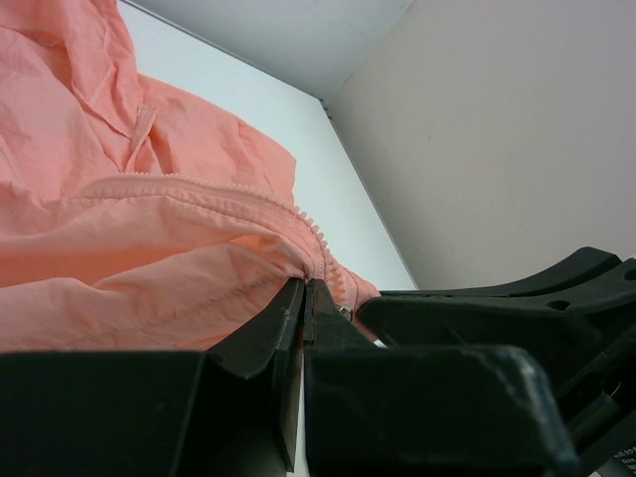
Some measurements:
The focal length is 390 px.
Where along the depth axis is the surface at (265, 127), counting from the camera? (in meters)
0.649 m
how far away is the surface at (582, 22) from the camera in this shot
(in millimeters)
624 mm
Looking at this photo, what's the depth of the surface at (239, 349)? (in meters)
0.080 m
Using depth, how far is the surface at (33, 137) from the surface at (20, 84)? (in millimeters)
65 mm
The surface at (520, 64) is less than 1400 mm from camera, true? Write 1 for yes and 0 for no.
1
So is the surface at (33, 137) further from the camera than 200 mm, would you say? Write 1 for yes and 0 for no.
1
